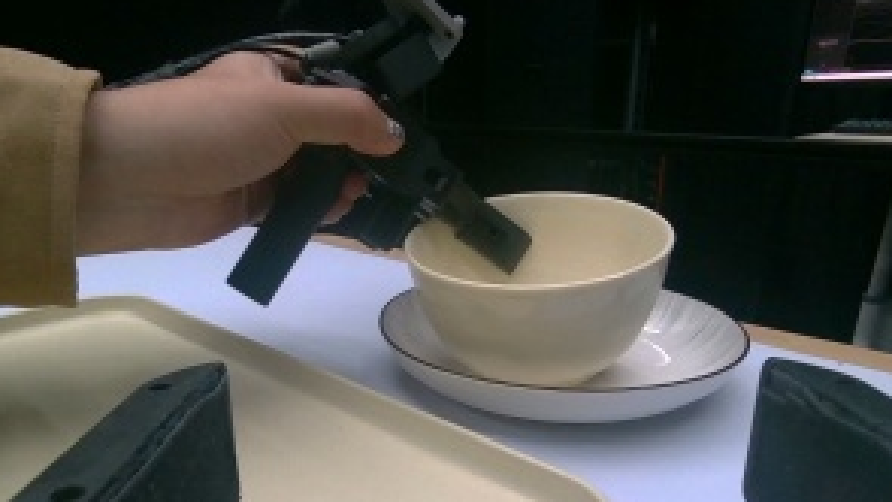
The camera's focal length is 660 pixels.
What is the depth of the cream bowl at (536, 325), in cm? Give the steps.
True size ≈ 11.0 cm
Opposite edges: (415, 288), (660, 288)
Size in the image = 660 − 415 = 245 px
Depth = focal length × true size / size in the image = 660 × 11.0 / 245 = 29.6 cm
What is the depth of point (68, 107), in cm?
23.4
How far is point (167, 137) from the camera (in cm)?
25.2
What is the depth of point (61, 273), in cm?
25.2
